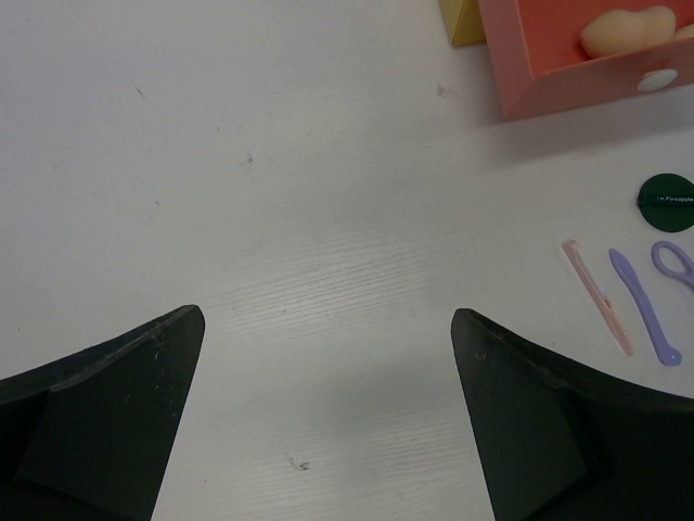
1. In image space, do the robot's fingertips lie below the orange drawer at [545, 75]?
Yes.
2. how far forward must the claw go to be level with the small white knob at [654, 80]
For the fingertips to be even with the small white knob at [654, 80], the arm must advance 19.0 centimeters.
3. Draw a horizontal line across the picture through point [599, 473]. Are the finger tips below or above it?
In the picture, the finger tips are above point [599, 473].
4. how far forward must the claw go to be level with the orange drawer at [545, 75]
For the fingertips to be even with the orange drawer at [545, 75], the arm must advance 16.9 centimeters.
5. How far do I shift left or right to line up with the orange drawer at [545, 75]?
To be in line with the orange drawer at [545, 75], the fingertips should slide 12.8 centimeters to the right.
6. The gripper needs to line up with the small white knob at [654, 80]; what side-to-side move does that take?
The left-right offset of the small white knob at [654, 80] with respect to the end effector is 21.1 centimeters to the right.
